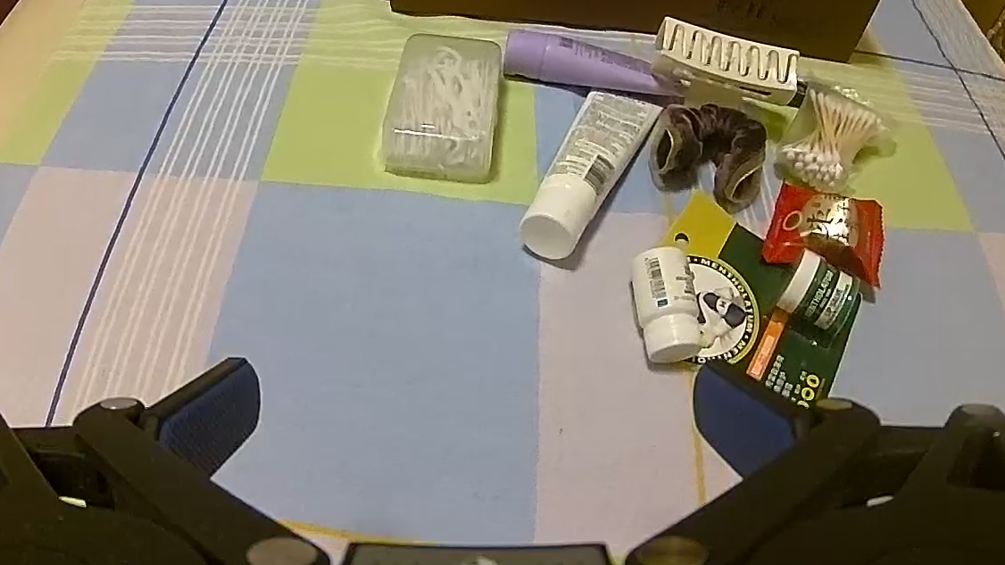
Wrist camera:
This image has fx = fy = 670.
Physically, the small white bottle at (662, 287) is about 2.0 inches in length.
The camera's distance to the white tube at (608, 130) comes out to 14.0 inches.
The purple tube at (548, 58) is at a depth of 15.0 inches.
